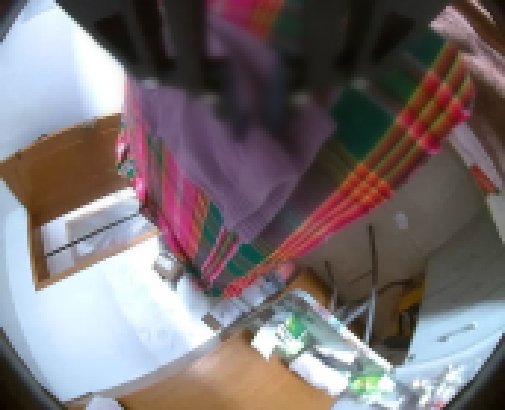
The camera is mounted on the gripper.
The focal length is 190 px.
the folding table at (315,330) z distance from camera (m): 0.419
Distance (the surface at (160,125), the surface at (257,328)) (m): 0.867
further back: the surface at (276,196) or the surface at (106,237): surface at (106,237)
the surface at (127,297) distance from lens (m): 1.123
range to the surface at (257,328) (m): 0.710
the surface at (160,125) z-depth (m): 0.287
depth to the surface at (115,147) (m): 1.445
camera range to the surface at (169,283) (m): 1.287
